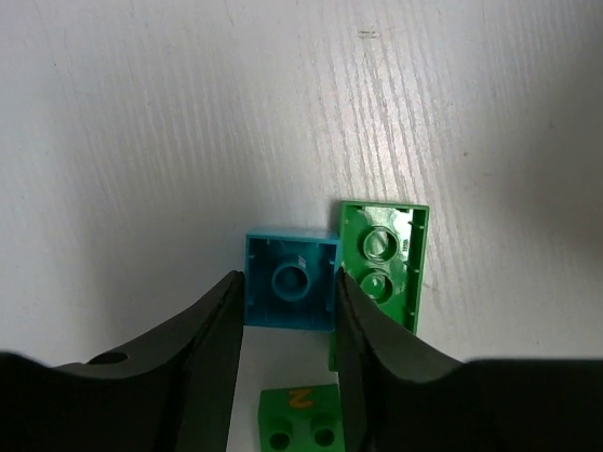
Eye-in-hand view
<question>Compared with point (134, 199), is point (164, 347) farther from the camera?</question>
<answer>no</answer>
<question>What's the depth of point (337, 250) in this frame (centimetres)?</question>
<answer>14.3</answer>
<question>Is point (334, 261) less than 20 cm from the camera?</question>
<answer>yes</answer>
